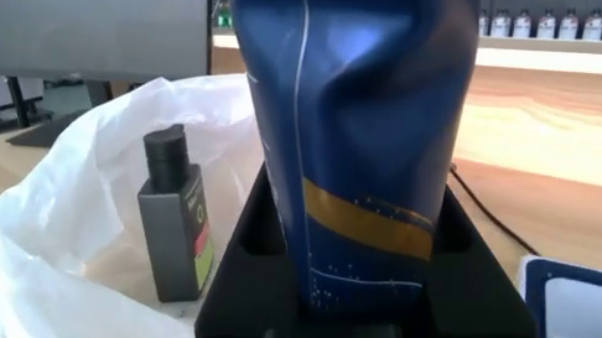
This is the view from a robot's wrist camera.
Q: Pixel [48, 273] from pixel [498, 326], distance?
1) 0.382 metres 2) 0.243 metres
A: 2
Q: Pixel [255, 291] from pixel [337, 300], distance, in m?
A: 0.015 metres.
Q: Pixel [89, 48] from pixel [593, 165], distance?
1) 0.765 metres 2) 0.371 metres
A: 1
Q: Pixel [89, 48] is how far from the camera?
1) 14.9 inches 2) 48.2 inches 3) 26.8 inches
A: 3
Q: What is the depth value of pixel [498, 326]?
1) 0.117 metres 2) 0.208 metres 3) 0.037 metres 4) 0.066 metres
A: 4
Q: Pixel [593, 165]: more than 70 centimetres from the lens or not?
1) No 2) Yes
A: 1
